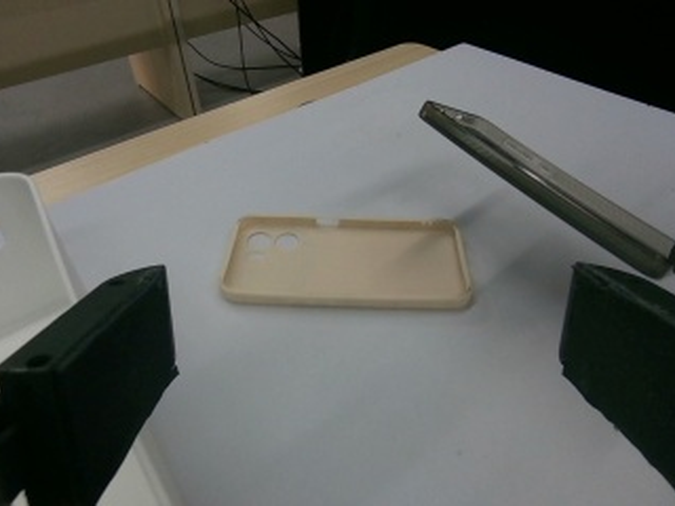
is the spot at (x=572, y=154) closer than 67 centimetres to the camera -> Yes
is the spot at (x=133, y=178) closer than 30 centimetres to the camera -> No
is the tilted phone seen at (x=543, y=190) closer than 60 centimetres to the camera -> Yes
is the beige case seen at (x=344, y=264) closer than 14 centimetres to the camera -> No
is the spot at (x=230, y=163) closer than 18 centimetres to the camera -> No
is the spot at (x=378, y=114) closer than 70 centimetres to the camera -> Yes
